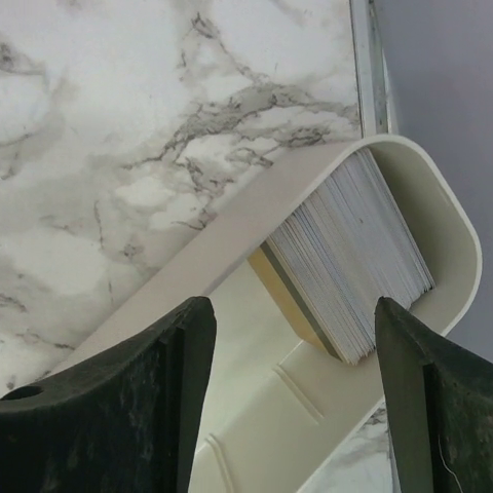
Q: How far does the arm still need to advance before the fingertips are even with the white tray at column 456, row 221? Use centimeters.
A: 6.0cm
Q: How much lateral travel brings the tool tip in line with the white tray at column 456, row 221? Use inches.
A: right by 2.9in
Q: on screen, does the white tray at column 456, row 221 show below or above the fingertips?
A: above
